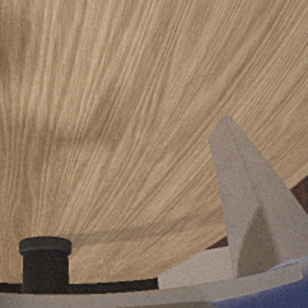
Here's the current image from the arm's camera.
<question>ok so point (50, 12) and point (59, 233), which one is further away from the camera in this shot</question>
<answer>point (59, 233)</answer>
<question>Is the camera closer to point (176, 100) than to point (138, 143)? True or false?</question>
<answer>true</answer>
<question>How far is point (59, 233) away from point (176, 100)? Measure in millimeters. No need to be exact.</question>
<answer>338</answer>
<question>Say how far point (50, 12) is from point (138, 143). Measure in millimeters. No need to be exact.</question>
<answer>163</answer>
